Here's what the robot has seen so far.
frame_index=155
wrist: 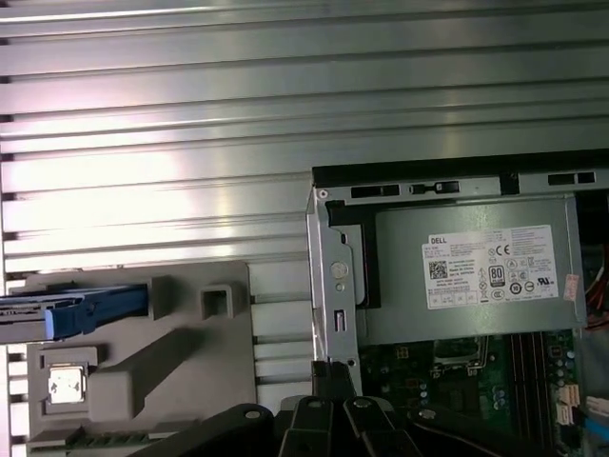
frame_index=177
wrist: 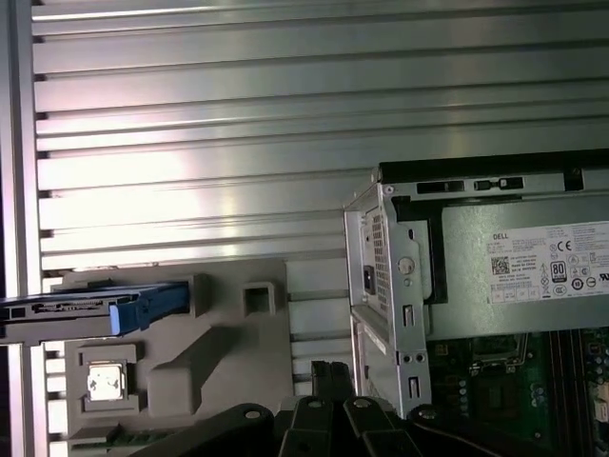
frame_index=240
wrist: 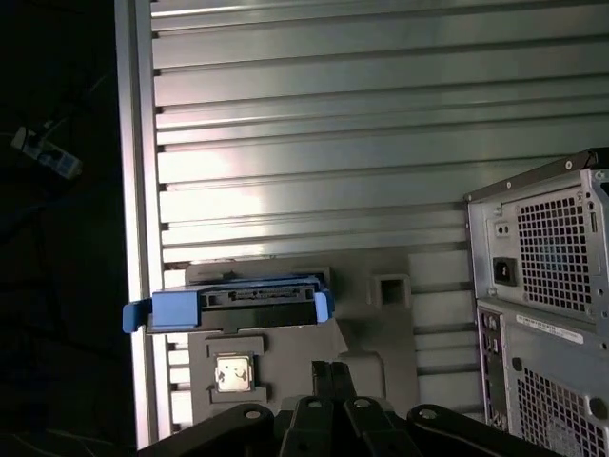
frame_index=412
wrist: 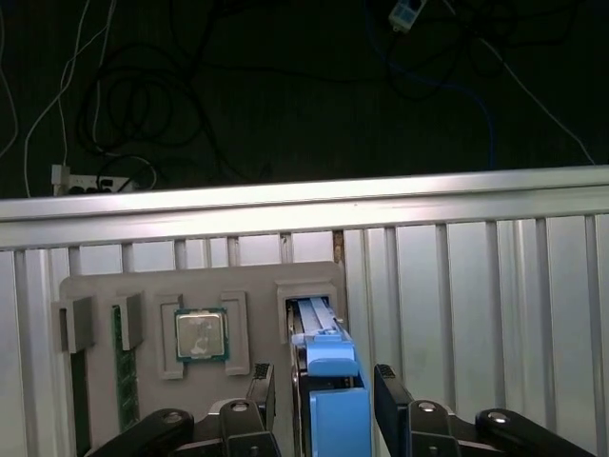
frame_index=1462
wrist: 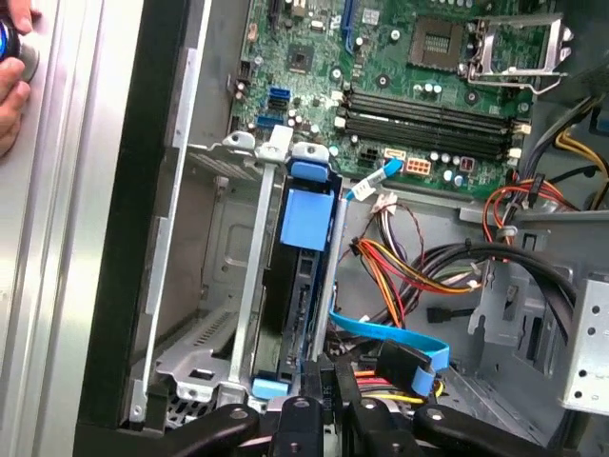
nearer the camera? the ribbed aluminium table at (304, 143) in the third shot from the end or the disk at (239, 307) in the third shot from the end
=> the disk
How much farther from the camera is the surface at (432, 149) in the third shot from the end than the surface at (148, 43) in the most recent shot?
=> 21.2 centimeters
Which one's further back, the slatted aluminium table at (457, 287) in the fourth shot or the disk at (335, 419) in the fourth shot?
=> the slatted aluminium table
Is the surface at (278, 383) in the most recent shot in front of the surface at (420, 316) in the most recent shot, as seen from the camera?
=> yes
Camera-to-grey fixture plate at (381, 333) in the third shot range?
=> 36.1 centimeters
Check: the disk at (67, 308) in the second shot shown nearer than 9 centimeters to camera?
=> no
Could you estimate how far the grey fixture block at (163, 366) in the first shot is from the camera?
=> 29.4 centimeters
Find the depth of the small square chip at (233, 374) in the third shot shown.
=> 34.7 centimeters
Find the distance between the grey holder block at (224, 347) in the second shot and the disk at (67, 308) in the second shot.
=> 16.6 centimeters
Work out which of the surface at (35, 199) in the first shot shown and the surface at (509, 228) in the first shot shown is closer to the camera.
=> the surface at (509, 228) in the first shot shown
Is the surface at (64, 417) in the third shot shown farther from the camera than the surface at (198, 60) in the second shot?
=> yes
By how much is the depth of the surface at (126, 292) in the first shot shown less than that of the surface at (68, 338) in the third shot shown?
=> 88.9 centimeters
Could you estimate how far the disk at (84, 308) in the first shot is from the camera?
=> 23.3 centimeters
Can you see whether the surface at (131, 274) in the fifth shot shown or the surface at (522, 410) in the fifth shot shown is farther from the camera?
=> the surface at (522, 410) in the fifth shot shown
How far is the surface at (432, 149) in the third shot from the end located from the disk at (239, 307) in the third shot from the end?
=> 25.9 centimeters
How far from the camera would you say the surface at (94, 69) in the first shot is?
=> 37.8 centimeters
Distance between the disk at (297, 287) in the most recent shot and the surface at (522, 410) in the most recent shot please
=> 19.3 centimeters
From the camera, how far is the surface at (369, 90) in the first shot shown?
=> 38.1 centimeters
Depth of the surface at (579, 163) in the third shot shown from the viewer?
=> 20.8 centimeters
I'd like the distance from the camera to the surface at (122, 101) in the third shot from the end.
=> 37.9 centimeters
